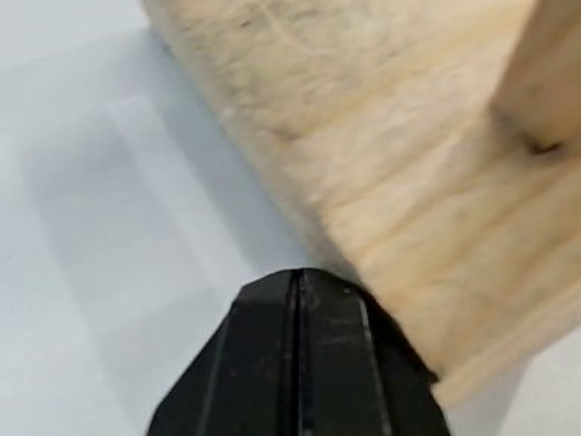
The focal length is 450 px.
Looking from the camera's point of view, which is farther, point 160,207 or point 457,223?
point 160,207

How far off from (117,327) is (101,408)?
1.9 centimetres

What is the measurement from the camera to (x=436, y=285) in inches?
2.83

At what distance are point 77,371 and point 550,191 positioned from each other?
0.343 ft

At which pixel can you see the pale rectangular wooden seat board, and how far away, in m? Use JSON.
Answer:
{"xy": [402, 87], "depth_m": 0.092}

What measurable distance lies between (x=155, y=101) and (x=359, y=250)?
94 millimetres

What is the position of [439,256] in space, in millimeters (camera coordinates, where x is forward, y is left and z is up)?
(73, -25, -6)

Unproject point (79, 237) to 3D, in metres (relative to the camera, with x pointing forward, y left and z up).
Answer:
(0.120, 0.056, -0.005)

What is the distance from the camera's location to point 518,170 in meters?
0.079

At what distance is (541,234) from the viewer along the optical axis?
0.239 ft

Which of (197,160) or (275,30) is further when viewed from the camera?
(197,160)

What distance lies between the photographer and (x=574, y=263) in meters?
0.070

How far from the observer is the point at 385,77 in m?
0.094

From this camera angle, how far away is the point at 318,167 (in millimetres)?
85

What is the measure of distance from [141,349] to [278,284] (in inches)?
1.78

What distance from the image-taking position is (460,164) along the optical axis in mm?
81

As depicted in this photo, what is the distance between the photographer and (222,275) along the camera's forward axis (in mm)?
110

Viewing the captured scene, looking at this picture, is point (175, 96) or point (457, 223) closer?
point (457, 223)
